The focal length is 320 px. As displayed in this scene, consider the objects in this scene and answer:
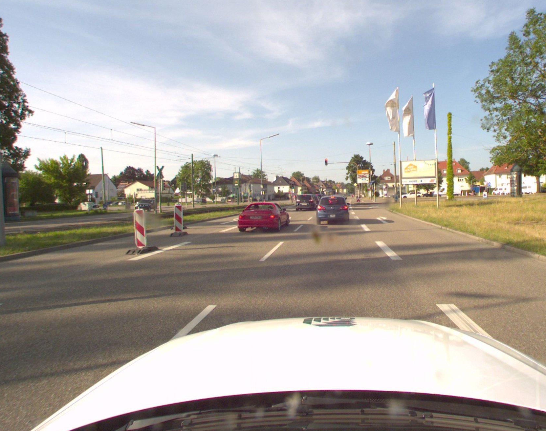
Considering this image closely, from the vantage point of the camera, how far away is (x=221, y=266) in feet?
23.8

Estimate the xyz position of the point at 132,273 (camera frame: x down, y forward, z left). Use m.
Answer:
(1.13, 7.09, 2.75)

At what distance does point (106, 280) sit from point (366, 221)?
1349 centimetres

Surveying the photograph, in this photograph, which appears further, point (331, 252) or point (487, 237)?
point (487, 237)

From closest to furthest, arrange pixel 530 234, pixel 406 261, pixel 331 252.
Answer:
pixel 406 261 → pixel 331 252 → pixel 530 234

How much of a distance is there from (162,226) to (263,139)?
25.5 meters

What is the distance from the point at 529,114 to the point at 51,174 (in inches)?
2866

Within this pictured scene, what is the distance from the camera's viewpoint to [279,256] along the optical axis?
800cm

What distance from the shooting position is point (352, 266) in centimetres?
662

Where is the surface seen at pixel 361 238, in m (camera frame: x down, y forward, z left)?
(0.79, 10.79, -3.16)

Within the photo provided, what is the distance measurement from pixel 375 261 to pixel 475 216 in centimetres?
1490

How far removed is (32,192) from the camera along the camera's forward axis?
58925mm

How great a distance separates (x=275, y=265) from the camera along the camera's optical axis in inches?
279

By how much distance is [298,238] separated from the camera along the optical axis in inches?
440

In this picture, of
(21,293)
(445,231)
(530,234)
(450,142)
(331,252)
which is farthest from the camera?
(450,142)

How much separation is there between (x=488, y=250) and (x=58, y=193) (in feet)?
243

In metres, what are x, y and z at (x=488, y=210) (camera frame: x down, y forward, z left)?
(-0.35, 21.70, -16.28)

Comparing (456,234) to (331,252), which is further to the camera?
(456,234)

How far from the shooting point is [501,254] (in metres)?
7.20

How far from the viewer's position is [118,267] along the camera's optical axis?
7.70 m

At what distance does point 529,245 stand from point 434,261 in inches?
127

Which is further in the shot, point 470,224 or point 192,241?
point 470,224

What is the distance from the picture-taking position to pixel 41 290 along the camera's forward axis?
608 centimetres
